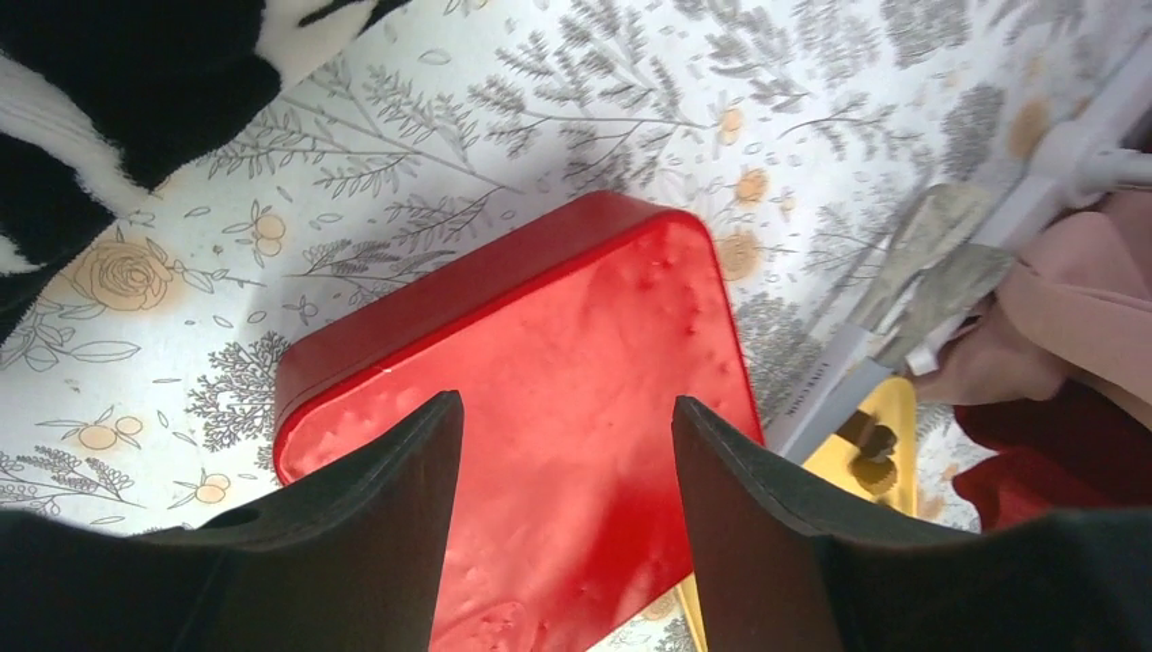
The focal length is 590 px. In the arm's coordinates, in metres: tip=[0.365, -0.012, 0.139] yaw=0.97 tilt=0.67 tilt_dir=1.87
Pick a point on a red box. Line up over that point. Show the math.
Red box: at (569, 325)
Going straight down, the gripper lands at: (486, 322)
Gap right in the image ≈ 0.032 m
Gap up in the image ≈ -0.006 m
Image right, in the arm's axes = (cos(yaw), sin(yaw)) = (cos(0.97), sin(0.97)) = (0.565, 0.825)
Image up, in the arm's axes = (-sin(yaw), cos(yaw)) = (-0.825, 0.565)
Move = gap right × image right + gap up × image up = 0.032 × (0.565, 0.825) + (-0.006) × (-0.825, 0.565) = (0.023, 0.023) m
Goal = tip + move = (0.365, -0.012) + (0.023, 0.023) = (0.388, 0.011) m
Distance to move = √(0.023² + 0.023²) = 0.033 m
Lined up to begin with (within 0.02 m)? 0.033 ≥ 0.02, so no
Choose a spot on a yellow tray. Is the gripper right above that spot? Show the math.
Yellow tray: at (890, 404)
Going straight down, the gripper lands at: (486, 322)
Gap right in the image ≈ 0.318 m
Gap up in the image ≈ -0.132 m
Image right, in the arm's axes = (cos(yaw), sin(yaw)) = (cos(0.97), sin(0.97)) = (0.565, 0.825)
Image up, in the arm's axes = (-sin(yaw), cos(yaw)) = (-0.825, 0.565)
Move = gap right × image right + gap up × image up = 0.318 × (0.565, 0.825) + (-0.132) × (-0.825, 0.565) = (0.289, 0.188) m
Goal = tip + move = (0.365, -0.012) + (0.289, 0.188) = (0.654, 0.176) m
Distance to move = √(0.289² + 0.188²) = 0.345 m
Lined up (within 0.02 m)? 0.345 ≥ 0.02, so no
